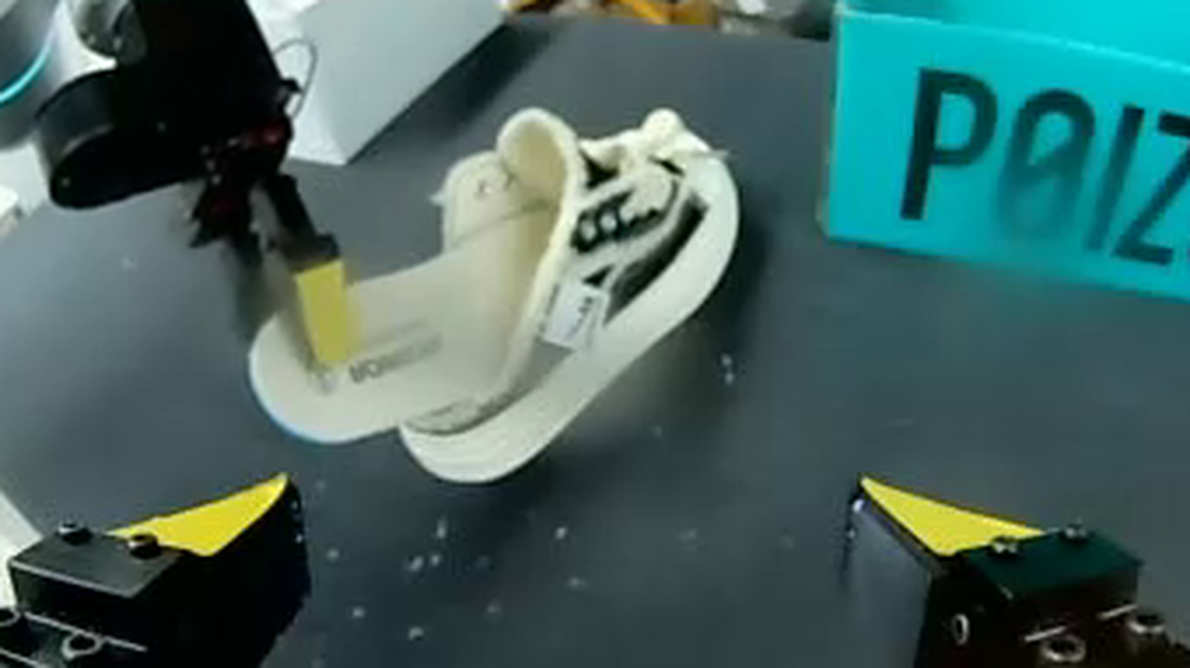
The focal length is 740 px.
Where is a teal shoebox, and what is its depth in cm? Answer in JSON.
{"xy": [1072, 99], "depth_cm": 32.6}
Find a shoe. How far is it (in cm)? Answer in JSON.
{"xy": [596, 246], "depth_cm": 36.2}
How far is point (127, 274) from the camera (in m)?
0.531
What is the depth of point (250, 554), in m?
0.085
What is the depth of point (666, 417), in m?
0.369
